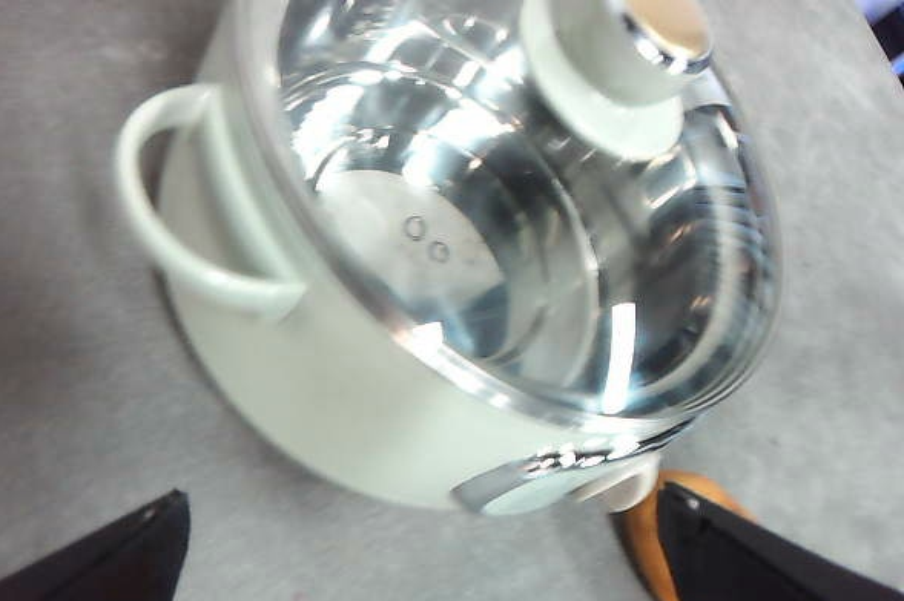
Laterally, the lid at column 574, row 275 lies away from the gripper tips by eighty-one millimetres to the right.
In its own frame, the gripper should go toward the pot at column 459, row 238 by twenty millimetres to the right and three millimetres up.
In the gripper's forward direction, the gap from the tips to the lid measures two hundred fifty-three millimetres.
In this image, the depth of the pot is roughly three hundred ninety-five millimetres.
